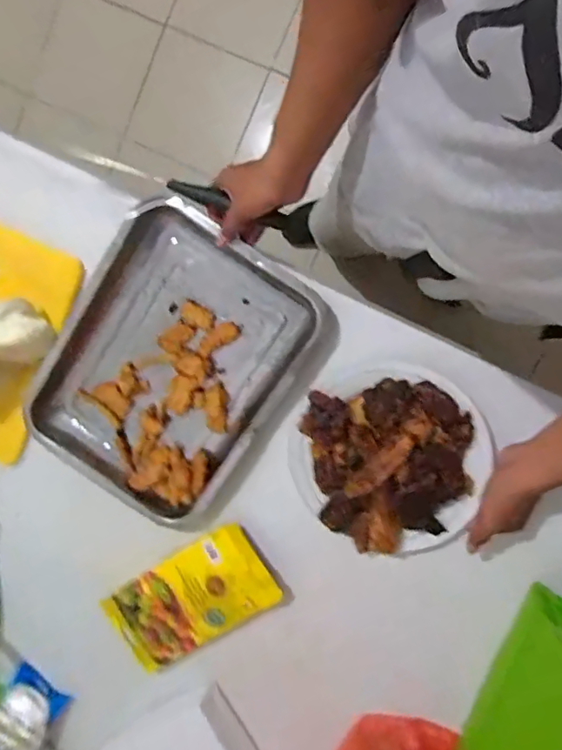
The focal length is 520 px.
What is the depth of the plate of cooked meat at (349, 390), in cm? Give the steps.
Edge pixels: (288, 457), (495, 457)
True span ~ 22.9 cm
Span in pixels = 495 - 288 = 207 px
Depth = focal length * true span / span in pixels = 520 * 22.9 / 207 = 57.5 cm
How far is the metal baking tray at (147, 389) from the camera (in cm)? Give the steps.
Edge pixels: (256, 251), (95, 483)
True span ~ 33.7 cm
Span in pixels = sqrt((256 - 95)**2 + (483 - 251)**2) = 282 px
Depth = focal length * true span / span in pixels = 520 * 33.7 / 282 = 62.1 cm
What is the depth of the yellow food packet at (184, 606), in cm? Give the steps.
Edge pixels: (121, 638), (264, 558)
True span ~ 20.4 cm
Span in pixels = sqrt((264 - 121)**2 + (638 - 558)**2) = 164 px
Depth = focal length * true span / span in pixels = 520 * 20.4 / 164 = 64.7 cm
